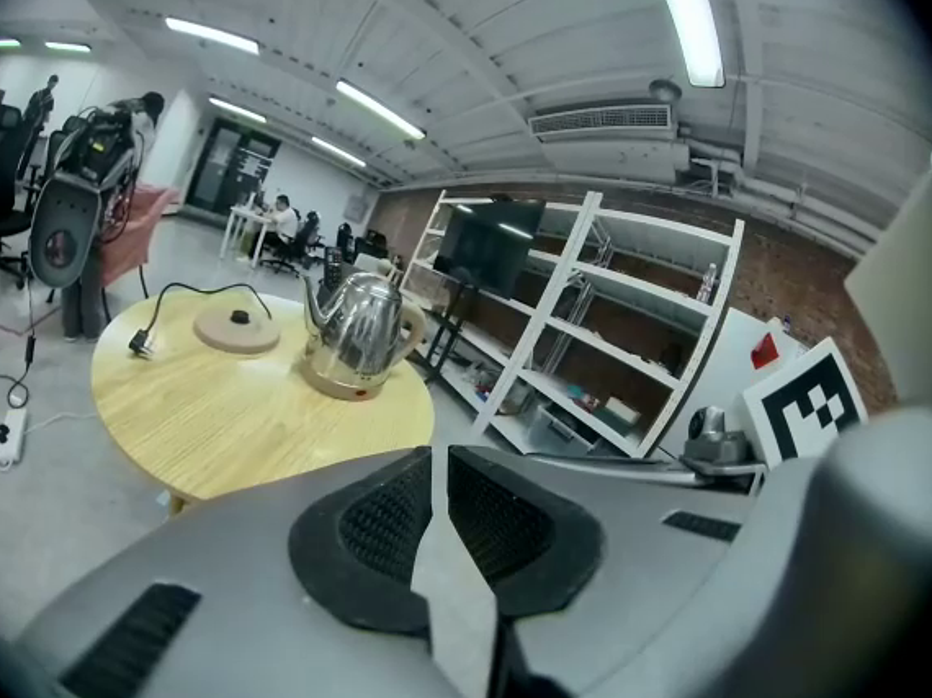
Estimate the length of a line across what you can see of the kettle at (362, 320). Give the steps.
True size ≈ 20.7 cm
Endpoints: (361, 399), (364, 272)
Size in the image = √((364 - 361)² + (399 - 272)²) = 127 px
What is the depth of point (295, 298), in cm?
286.3
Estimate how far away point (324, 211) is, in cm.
516.5
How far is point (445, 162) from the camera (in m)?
3.767
